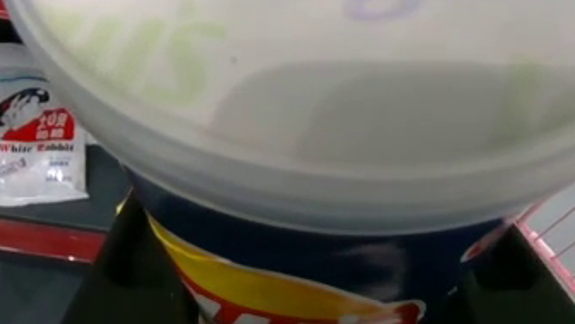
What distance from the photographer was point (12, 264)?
1.033m

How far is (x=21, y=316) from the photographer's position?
1.002m

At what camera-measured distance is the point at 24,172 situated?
0.669 meters

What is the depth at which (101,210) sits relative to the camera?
68.0 centimetres

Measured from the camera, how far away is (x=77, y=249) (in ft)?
2.223

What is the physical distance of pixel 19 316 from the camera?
3.287 ft

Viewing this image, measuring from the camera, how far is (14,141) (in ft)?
2.213

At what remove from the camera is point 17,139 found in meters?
0.675

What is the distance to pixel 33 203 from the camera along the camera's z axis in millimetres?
668
